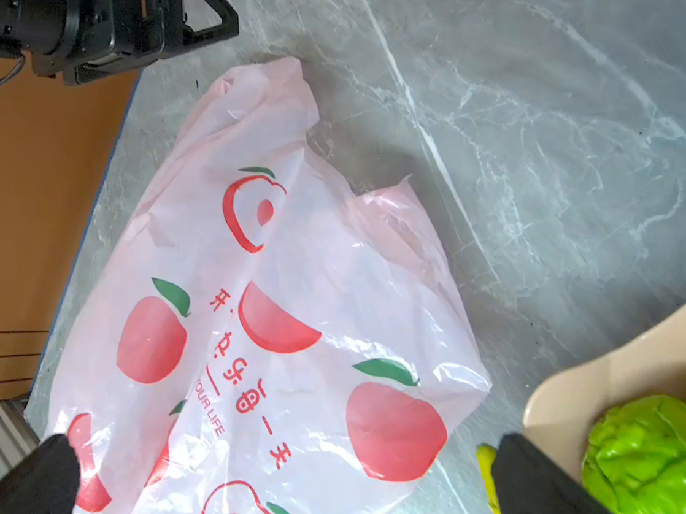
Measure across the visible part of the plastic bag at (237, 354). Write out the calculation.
True span ~ 24.1 cm
Endpoints: (123, 234), (388, 511)
Apparent span = sqrt((388 - 123)**2 + (511 - 234)**2) = 383 px
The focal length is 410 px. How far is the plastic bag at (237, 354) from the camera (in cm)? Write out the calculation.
Depth = focal length * true span / apparent span = 410 * 24.1 / 383 = 25.8 cm
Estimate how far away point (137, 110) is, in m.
0.56
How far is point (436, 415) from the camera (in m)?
0.24
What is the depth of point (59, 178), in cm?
58.2
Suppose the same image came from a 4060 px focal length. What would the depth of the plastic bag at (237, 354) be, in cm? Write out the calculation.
Depth = focal length * true span / apparent span = 4060 * 24.1 / 383 = 255.5 cm
